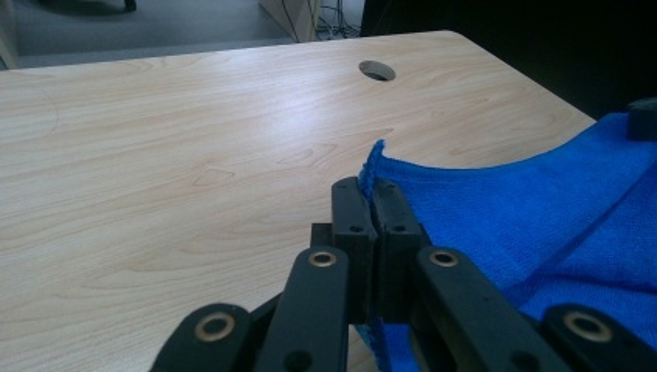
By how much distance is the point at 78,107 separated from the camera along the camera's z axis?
280 mm

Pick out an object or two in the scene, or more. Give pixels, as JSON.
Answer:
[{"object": "blue hem", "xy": [372, 166]}]

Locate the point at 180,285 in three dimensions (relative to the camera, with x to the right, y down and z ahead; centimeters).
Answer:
(-8.8, 5.9, 19.9)

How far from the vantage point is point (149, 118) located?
288 mm

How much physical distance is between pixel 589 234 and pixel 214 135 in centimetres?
28.0

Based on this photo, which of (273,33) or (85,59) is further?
(273,33)

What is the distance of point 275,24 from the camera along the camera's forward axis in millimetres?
1776

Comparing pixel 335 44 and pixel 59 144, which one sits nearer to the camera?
pixel 59 144

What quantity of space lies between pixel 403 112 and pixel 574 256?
0.742 ft

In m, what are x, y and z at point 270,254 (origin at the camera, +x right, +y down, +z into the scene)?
(-0.039, 0.046, 0.224)

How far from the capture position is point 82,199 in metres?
0.224

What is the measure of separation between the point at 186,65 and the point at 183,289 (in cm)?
25.1

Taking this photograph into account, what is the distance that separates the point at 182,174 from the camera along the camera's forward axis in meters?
0.255

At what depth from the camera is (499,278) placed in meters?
0.175

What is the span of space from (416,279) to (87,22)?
6.075 ft

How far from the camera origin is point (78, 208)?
219 millimetres

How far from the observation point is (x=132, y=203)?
230 millimetres

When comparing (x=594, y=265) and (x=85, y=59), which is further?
(x=85, y=59)
